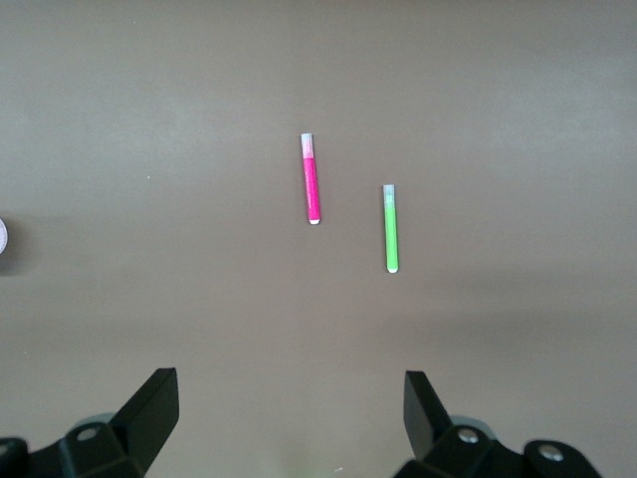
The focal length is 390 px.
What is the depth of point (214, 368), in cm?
62.8
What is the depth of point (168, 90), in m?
0.567
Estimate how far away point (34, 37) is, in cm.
56.3
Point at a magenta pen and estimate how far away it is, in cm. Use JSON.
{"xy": [311, 178], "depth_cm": 57.6}
